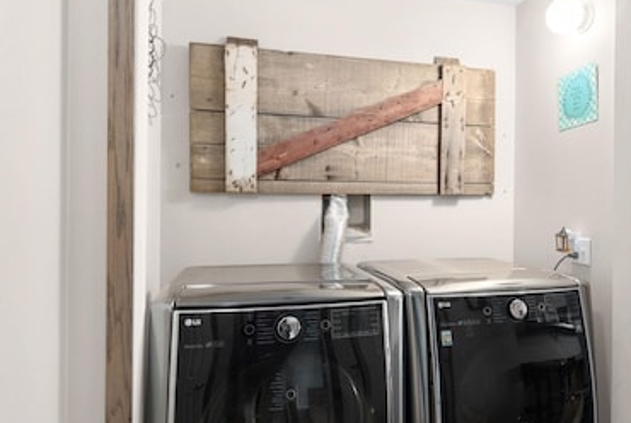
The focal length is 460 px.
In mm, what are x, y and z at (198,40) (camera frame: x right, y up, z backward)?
(-493, 753, -2185)

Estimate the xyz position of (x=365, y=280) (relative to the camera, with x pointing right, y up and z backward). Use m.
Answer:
(0.18, -0.24, -1.55)

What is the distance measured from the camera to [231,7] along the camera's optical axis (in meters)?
2.21

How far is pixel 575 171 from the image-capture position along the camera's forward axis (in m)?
1.84

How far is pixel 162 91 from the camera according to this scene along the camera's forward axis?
2.16m

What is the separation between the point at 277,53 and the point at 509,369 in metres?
1.65

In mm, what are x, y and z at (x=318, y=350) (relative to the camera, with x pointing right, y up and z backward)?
(16, -411, -1343)

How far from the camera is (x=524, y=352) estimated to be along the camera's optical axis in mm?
1439

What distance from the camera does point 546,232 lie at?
79.4 inches

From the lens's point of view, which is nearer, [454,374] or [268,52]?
[454,374]

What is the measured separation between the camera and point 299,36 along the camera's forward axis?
7.31 ft

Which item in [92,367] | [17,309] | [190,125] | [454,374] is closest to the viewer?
[17,309]

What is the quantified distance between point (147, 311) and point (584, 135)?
1.75 m

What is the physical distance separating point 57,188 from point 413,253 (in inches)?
62.3

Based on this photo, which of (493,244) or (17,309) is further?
(493,244)

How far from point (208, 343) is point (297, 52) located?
1444 millimetres

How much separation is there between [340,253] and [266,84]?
32.6 inches

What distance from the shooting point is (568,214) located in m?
1.87

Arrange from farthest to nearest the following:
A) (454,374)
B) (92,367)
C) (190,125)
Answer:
(190,125) > (454,374) > (92,367)

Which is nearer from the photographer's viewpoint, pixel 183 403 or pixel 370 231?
pixel 183 403

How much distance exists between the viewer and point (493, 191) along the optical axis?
230 centimetres

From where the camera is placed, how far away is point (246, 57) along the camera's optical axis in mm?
2124

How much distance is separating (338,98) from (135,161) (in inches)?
47.2
